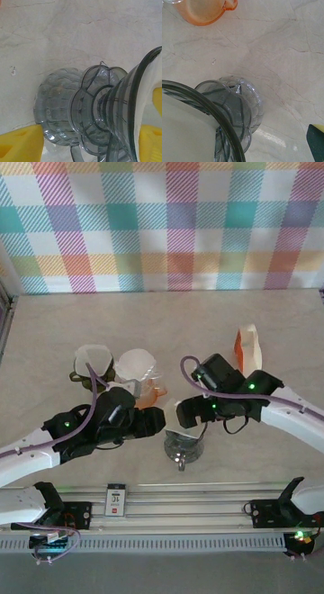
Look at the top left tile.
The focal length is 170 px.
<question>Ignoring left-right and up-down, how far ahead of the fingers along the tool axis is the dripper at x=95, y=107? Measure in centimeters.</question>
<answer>roughly 6.8 centimeters</answer>
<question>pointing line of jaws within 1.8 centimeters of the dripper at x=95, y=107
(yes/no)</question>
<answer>no</answer>
